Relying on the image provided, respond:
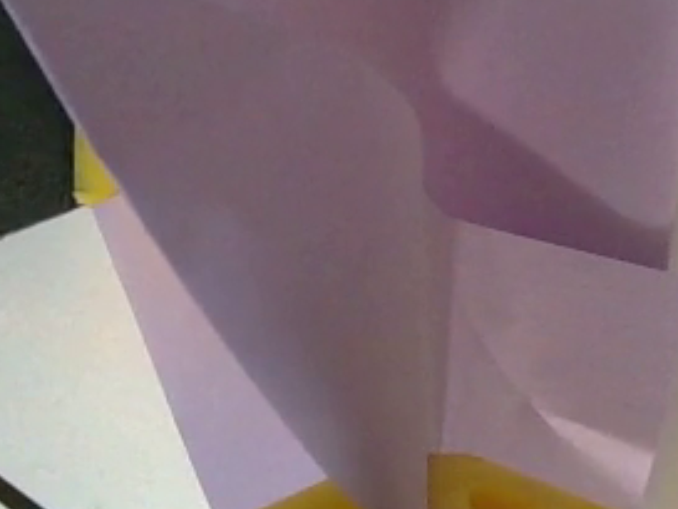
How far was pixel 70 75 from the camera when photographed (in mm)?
104

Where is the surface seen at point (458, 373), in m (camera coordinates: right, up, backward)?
(0.015, -0.015, -0.127)

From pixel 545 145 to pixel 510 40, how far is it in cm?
1.5

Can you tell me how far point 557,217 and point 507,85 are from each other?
0.019m

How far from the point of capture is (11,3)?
99 mm

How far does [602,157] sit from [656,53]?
15 mm

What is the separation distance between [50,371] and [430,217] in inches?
2.92

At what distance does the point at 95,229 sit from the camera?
16.3 cm

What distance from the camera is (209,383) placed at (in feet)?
0.488

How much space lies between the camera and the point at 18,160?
103 millimetres

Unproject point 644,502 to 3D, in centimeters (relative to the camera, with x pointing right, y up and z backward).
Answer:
(3.5, -2.8, -11.2)

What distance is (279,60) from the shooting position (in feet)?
0.410

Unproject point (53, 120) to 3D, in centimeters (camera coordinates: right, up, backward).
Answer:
(-3.0, 1.4, -10.4)

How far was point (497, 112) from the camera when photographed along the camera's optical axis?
0.420 feet

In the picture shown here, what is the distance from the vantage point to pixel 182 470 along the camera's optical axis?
151 millimetres

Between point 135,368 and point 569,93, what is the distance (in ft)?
0.261

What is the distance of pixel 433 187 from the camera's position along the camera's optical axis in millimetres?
133

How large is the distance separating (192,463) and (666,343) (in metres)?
0.073
